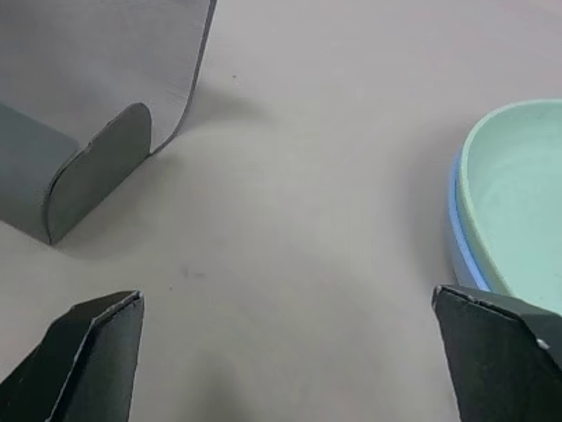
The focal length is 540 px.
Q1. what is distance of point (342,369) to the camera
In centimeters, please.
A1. 15.8 cm

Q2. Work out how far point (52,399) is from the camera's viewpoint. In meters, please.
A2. 0.061 m

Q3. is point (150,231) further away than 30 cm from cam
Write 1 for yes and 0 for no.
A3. 0

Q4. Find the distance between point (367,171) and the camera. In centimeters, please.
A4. 23.1 cm

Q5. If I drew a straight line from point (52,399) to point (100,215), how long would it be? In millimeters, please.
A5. 114 mm

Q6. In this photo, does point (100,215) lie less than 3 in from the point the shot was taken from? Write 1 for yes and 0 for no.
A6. 0

